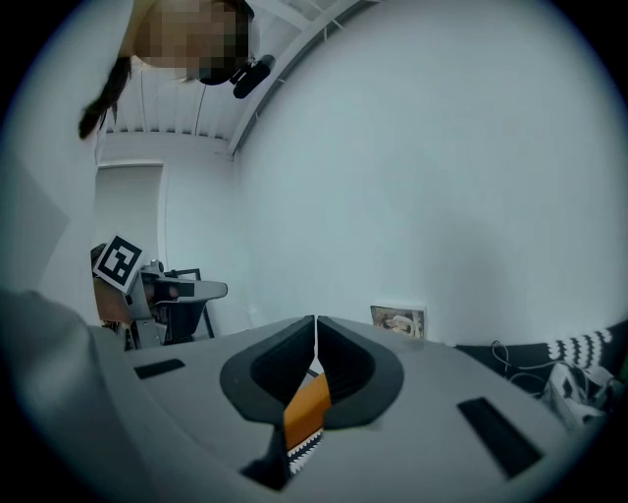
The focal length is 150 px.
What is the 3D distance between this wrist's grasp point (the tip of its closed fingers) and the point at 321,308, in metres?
0.82

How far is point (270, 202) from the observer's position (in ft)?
3.99

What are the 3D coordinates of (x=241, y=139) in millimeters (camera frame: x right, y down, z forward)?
(-1063, -1560, 1709)

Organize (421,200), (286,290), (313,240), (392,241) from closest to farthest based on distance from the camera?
(421,200), (392,241), (313,240), (286,290)

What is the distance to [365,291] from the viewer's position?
641mm

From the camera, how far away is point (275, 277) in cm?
125.3

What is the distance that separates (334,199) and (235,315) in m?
1.95

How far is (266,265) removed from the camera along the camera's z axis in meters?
1.37

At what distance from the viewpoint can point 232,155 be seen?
188.7cm

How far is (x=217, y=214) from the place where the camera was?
1746 millimetres

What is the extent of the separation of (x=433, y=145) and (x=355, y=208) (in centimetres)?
39.6

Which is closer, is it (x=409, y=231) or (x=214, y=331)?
(x=409, y=231)

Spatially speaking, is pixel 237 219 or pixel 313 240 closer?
pixel 313 240

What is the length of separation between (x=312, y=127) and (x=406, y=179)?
0.69 m

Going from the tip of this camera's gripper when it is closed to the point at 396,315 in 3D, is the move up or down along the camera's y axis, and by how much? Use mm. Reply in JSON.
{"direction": "down", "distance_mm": 208}

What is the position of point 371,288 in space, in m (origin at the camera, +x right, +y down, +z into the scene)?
(0.243, 0.177, 0.618)

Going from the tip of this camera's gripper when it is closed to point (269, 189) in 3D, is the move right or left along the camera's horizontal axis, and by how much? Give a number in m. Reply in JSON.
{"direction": "left", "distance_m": 0.404}

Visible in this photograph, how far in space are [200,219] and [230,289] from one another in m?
0.99

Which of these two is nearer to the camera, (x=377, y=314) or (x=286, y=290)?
(x=377, y=314)

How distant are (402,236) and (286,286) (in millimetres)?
914

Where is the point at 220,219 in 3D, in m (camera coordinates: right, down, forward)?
(-1.283, -0.381, 1.767)

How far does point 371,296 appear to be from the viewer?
62.0 cm

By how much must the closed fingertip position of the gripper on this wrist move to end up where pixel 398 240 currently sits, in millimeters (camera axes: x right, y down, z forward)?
(319, -83, 411)

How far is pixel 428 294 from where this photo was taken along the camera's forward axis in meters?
0.44

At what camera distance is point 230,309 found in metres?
1.72

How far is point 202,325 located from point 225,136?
102.79 inches

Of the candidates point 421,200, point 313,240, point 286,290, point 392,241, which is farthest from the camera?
point 286,290
